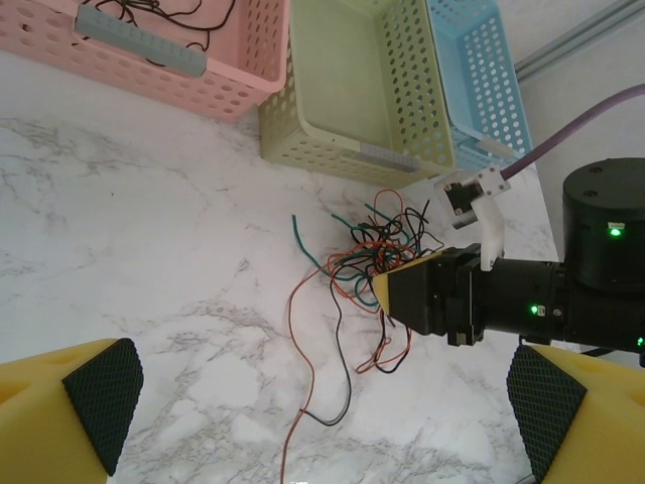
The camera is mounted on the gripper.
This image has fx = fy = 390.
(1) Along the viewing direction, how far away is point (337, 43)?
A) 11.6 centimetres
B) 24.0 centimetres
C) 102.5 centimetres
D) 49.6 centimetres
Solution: D)
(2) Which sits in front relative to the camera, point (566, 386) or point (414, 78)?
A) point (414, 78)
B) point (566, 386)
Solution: B)
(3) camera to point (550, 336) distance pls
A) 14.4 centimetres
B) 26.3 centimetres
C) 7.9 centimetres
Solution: B)
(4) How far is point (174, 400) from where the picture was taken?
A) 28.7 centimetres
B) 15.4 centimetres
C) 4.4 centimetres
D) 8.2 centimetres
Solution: A)
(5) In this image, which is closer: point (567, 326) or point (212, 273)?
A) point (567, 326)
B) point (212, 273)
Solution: A)
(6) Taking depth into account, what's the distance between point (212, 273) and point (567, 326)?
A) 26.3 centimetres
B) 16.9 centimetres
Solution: A)
